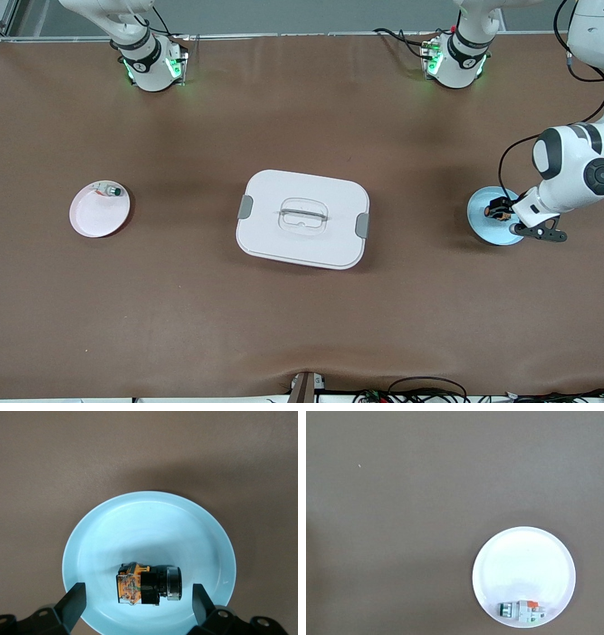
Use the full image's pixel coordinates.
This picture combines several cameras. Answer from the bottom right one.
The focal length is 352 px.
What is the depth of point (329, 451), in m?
0.625
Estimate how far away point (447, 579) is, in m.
0.651
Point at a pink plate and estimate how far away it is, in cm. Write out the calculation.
Location: (524, 565)
Edge pixels: (472, 577), (575, 577)
Apparent span = 575 − 472 = 103 px
True span ≈ 18.6 cm
Depth = focal length × true span / apparent span = 352 × 18.6 / 103 = 63.6 cm
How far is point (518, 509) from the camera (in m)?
0.630
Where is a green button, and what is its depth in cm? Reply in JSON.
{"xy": [521, 608], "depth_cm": 62.1}
